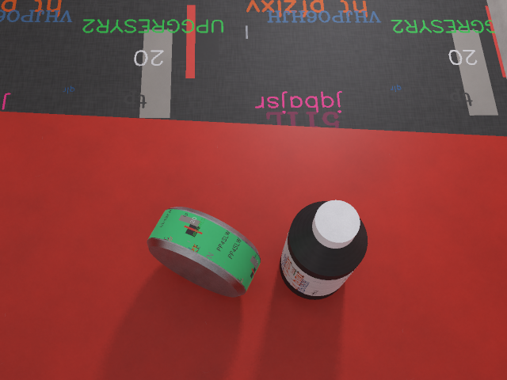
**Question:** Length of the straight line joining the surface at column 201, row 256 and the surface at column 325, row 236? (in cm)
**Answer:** 8.7

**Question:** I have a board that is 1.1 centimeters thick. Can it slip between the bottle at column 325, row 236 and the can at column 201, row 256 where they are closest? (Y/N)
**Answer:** Y

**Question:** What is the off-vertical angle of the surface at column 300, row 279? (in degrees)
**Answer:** 0

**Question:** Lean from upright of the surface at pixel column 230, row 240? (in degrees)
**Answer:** 63

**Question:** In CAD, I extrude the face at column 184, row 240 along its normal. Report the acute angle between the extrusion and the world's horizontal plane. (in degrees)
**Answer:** 77

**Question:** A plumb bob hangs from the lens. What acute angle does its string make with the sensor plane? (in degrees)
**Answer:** 67

